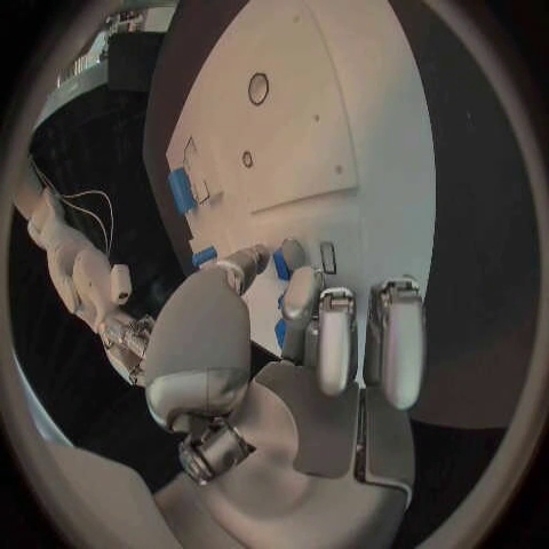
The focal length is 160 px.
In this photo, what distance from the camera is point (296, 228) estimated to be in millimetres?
134

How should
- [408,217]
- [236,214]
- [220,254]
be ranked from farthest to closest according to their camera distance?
[220,254] > [236,214] > [408,217]

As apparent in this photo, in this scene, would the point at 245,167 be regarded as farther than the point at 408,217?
Yes

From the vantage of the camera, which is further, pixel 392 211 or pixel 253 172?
pixel 253 172

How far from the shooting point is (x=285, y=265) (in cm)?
13.1

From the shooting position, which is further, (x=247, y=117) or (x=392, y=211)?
(x=247, y=117)

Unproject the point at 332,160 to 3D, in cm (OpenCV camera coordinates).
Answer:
(3.8, -6.4, 9.4)

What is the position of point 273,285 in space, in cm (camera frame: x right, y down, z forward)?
(-0.4, 1.0, 18.1)

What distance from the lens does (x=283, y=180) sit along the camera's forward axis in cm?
12.1

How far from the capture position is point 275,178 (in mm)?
124

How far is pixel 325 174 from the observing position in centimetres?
10.0

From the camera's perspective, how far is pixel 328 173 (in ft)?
0.32

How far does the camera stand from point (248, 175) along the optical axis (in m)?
0.14

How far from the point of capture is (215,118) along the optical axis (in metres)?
0.14

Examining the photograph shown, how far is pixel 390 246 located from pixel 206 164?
0.20 metres

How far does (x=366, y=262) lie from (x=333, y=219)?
3.8cm

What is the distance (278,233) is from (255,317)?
0.424 ft

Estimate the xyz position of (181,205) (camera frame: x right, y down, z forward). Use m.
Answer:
(-0.151, -0.087, 0.209)

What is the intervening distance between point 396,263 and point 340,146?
0.260 feet

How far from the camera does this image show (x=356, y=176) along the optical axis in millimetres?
91

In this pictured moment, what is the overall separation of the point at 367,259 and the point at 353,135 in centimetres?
7.4

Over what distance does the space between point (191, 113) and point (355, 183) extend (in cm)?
22.8

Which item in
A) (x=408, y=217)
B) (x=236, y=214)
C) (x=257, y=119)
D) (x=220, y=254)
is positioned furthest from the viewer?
(x=220, y=254)
